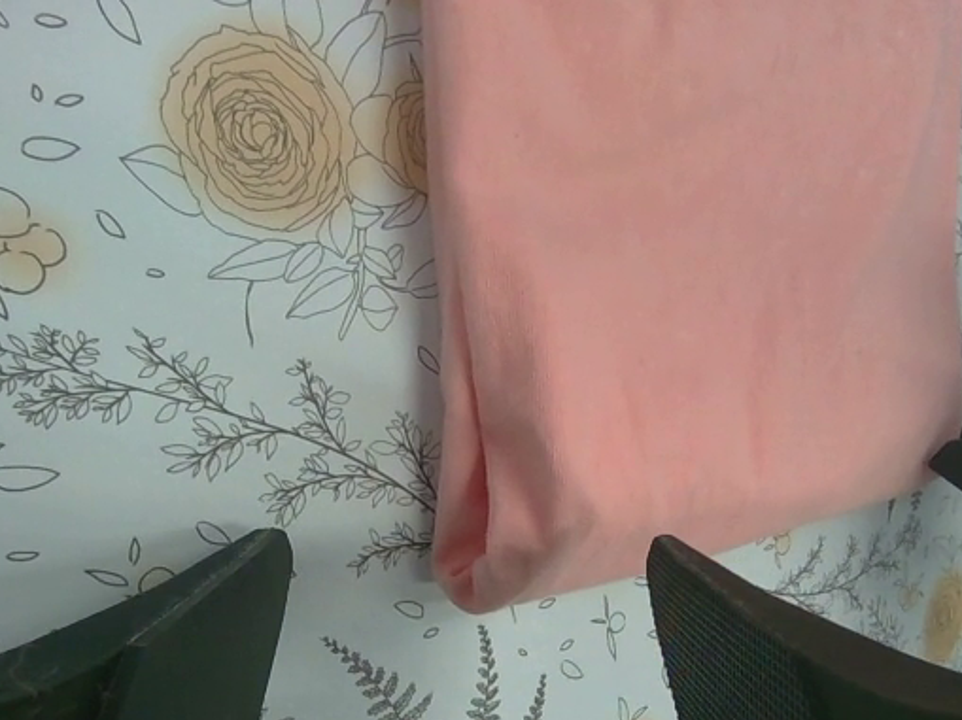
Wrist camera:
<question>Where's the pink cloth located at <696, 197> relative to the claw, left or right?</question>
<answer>right</answer>
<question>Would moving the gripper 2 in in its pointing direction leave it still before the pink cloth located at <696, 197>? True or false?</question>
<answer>true</answer>
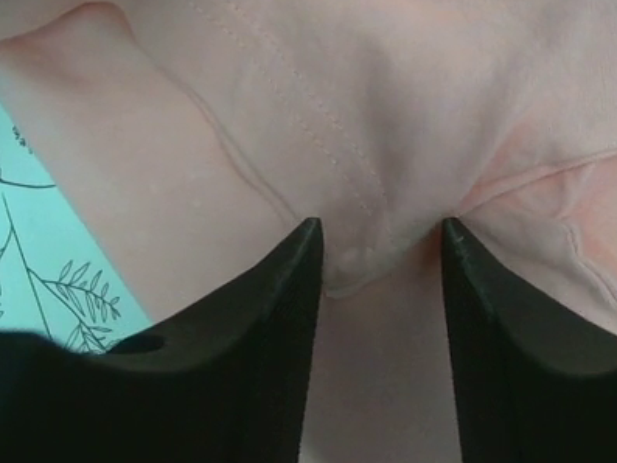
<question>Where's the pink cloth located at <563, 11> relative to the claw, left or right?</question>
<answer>right</answer>
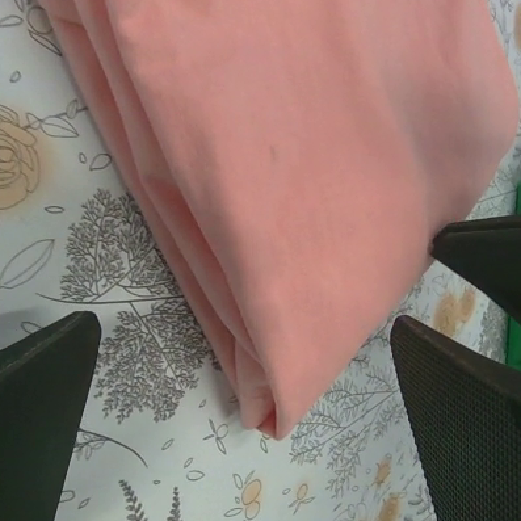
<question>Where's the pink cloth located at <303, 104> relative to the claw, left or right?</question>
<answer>right</answer>
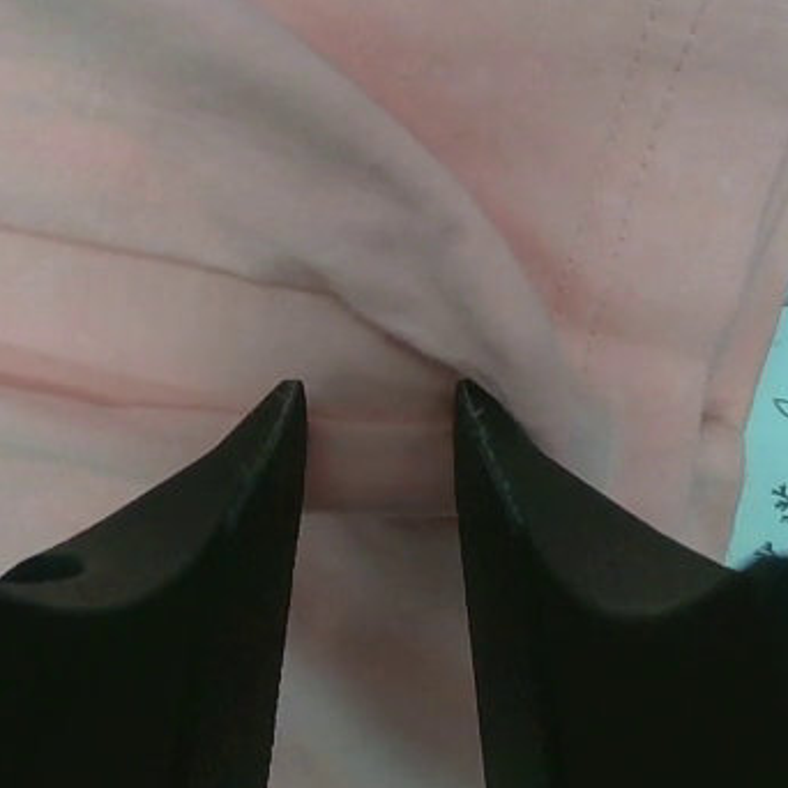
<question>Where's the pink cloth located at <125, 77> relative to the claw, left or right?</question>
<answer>left</answer>
